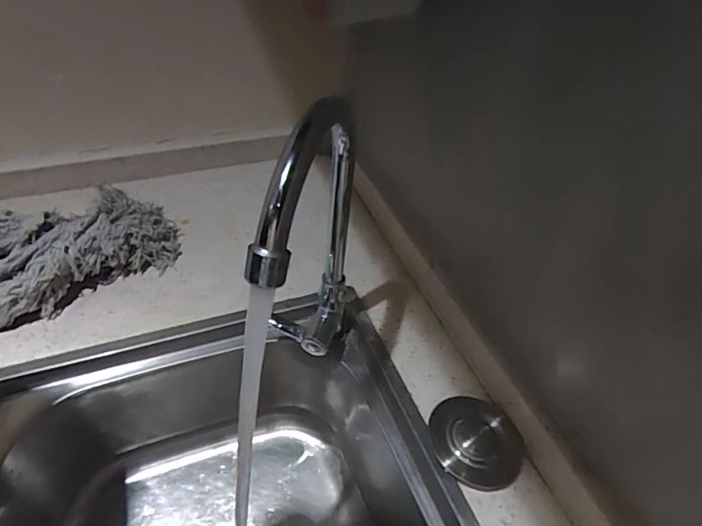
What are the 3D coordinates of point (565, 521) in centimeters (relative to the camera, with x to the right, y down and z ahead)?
(18.1, 21.9, 42.8)

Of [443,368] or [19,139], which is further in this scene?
[19,139]

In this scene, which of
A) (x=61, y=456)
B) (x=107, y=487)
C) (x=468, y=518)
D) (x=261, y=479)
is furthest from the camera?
(x=261, y=479)

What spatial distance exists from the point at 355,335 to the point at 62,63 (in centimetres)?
53.9

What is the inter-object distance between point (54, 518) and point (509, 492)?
44.2 centimetres

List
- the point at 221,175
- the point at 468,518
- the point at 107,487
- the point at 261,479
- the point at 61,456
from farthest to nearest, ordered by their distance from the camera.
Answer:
the point at 221,175, the point at 261,479, the point at 107,487, the point at 61,456, the point at 468,518

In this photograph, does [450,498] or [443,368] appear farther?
[443,368]

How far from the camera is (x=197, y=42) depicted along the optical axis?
2.099 ft

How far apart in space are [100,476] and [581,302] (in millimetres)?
625

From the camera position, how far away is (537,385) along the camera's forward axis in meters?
0.453

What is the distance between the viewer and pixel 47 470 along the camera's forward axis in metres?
0.464

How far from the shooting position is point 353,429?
0.656 metres

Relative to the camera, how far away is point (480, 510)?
42.9 centimetres

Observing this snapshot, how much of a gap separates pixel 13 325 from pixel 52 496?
0.182 metres

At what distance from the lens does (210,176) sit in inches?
28.25

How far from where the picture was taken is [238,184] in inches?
27.96

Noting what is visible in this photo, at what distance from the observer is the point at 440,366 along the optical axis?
52.9 cm

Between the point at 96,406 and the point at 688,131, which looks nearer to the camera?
the point at 688,131

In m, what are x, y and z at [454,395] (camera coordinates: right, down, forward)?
(0.102, 0.132, 0.496)

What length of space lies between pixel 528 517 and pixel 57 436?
44.6cm

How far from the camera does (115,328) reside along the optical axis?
51.9cm

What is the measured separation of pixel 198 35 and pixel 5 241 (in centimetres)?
35.3

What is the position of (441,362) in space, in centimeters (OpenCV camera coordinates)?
(9.7, 10.7, 53.4)
